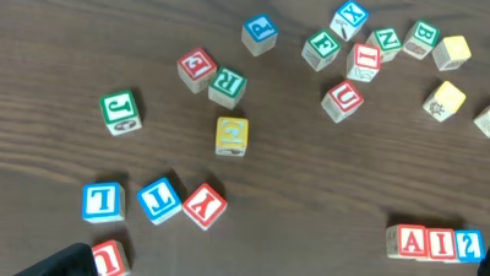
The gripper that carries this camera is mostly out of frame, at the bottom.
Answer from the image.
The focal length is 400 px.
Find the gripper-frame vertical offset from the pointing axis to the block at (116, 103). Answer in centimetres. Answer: 7.6 centimetres down.
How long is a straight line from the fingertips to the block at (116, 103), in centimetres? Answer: 33.2 centimetres.
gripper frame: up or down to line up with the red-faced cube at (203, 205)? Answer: Down.
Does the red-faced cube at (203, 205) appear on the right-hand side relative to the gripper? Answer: No.
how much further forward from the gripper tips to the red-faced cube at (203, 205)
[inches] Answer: 8.8 inches.
